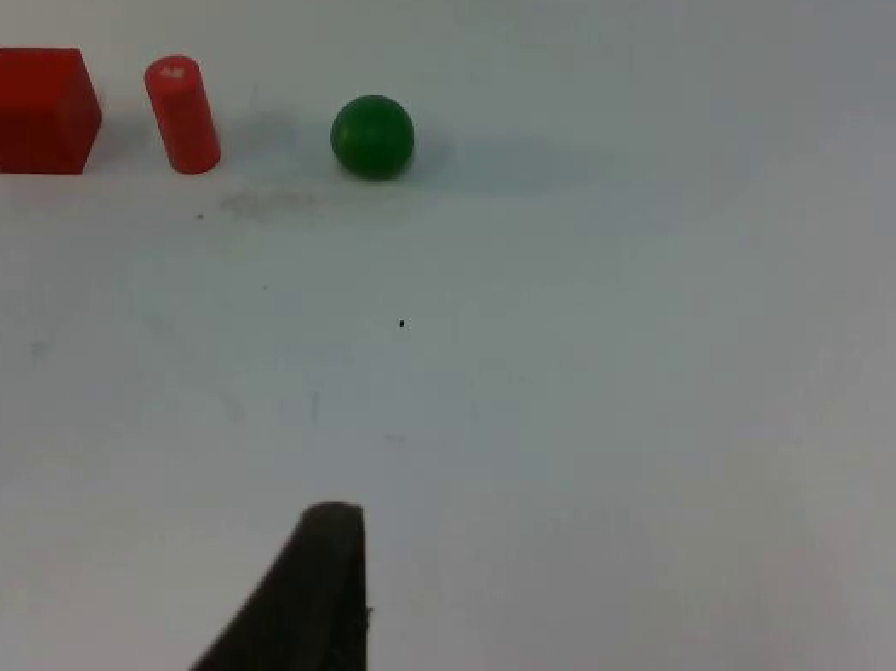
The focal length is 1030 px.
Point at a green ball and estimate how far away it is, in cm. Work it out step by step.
Pixel: (370, 130)
Edge pixels: (331, 137), (413, 137)
Apparent span = 413 - 331 = 82 px
Actual span ~ 4.3 cm
Depth = focal length * actual span / apparent span = 1030 * 4.3 / 82 = 54.0 cm
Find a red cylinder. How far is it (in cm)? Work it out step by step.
Pixel: (174, 79)
Edge pixels: (166, 56), (200, 171)
Apparent span = sqrt((200 - 166)**2 + (171 - 56)**2) = 120 px
Actual span ~ 6.4 cm
Depth = focal length * actual span / apparent span = 1030 * 6.4 / 120 = 54.9 cm
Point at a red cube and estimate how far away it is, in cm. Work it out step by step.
Pixel: (29, 104)
Edge pixels: (32, 48), (32, 172)
Apparent span = 172 - 48 = 124 px
Actual span ~ 6.7 cm
Depth = focal length * actual span / apparent span = 1030 * 6.7 / 124 = 55.7 cm
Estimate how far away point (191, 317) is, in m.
0.507
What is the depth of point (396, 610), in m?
0.406
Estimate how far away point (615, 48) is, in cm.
62.7
